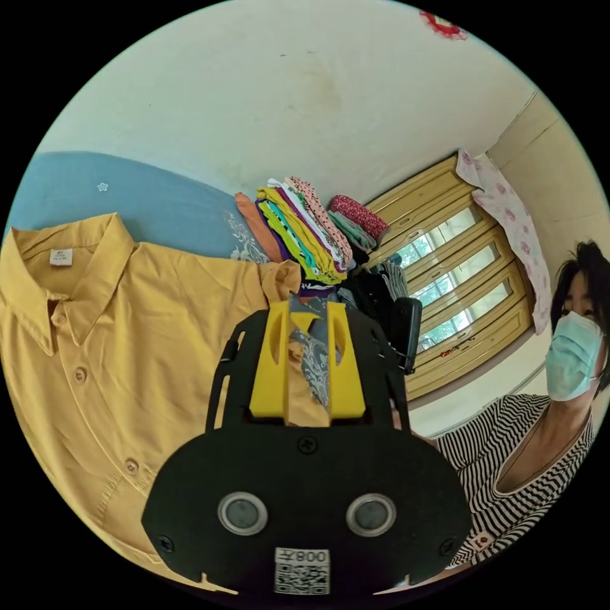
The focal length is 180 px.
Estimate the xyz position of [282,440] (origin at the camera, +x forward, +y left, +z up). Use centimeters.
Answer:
(4.8, 0.8, -4.1)

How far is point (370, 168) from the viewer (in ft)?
3.68

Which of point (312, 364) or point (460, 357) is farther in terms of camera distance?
point (460, 357)

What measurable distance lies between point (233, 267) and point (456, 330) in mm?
2370

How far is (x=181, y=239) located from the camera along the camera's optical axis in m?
0.37

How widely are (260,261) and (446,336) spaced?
220.1 cm

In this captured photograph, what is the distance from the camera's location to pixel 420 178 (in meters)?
1.43

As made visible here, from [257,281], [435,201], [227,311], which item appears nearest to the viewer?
[227,311]

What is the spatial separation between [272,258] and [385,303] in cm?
81.5

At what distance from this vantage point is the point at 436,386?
1.84 m

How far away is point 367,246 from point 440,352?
1.60 meters

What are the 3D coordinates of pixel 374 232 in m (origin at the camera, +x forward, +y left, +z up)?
(1.177, -0.496, 0.573)

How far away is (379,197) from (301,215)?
1.59 meters

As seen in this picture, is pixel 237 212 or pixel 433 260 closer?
pixel 237 212

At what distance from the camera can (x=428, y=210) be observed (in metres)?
1.47

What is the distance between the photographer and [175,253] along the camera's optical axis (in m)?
0.31

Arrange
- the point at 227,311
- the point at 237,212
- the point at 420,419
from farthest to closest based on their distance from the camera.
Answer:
1. the point at 420,419
2. the point at 237,212
3. the point at 227,311

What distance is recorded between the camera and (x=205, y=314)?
0.33 meters

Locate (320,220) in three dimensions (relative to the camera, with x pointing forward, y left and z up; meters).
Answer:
(0.653, -0.055, 0.358)

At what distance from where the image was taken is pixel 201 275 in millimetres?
363

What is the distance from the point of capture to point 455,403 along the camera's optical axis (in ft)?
5.52

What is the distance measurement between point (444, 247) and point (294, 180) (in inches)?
70.97

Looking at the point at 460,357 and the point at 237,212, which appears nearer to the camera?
the point at 237,212
